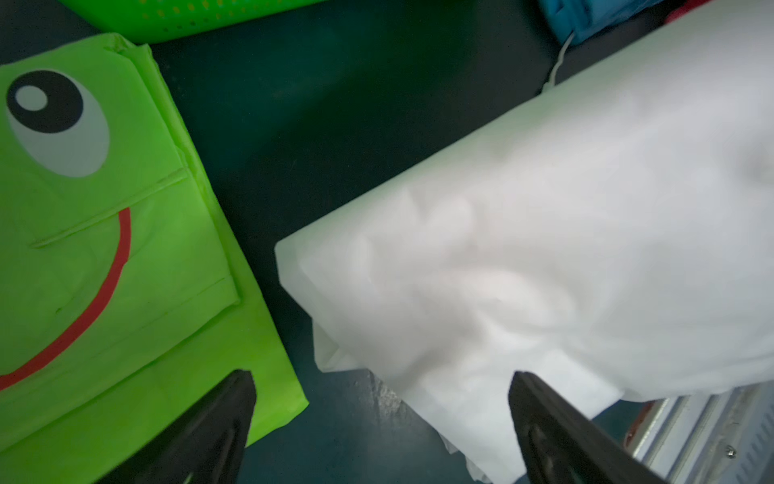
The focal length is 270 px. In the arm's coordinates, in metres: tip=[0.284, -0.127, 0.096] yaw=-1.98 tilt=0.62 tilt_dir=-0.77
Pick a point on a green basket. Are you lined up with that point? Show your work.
Green basket: pixel (149, 21)
Where the gripper would land, going straight down: (353, 332)
Offset right in the image ~ -0.115 m
Offset up in the image ~ 0.165 m
Image right, in the arm's axes = (cos(yaw), sin(yaw)) = (cos(-1.98), sin(-1.98)) = (-0.398, -0.917)
Image up, in the arm's axes = (-sin(yaw), cos(yaw)) = (0.917, -0.398)
Move = offset right * image right + offset up * image up = -0.115 * (-0.398, -0.917) + 0.165 * (0.917, -0.398) = (0.197, 0.040) m
New position = tip + move = (0.284, -0.127) + (0.197, 0.040) = (0.481, -0.087) m
Length of the move = sqrt(0.197**2 + 0.040**2) = 0.201 m
Lined up (within 0.02 m)? 0.201 >= 0.02, so no
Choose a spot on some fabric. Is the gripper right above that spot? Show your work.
Fabric: pixel (184, 325)
Where the gripper would land, going straight down: (353, 332)
Offset right in the image ~ -0.089 m
Offset up in the image ~ 0.012 m
Image right, in the arm's axes = (cos(yaw), sin(yaw)) = (cos(-1.98), sin(-1.98)) = (-0.398, -0.917)
Image up, in the arm's axes = (-sin(yaw), cos(yaw)) = (0.917, -0.398)
Move = offset right * image right + offset up * image up = -0.089 * (-0.398, -0.917) + 0.012 * (0.917, -0.398) = (0.046, 0.077) m
New position = tip + move = (0.284, -0.127) + (0.046, 0.077) = (0.330, -0.050) m
Length of the move = sqrt(0.046**2 + 0.077**2) = 0.090 m
Lined up (within 0.02 m)? 0.090 >= 0.02, so no
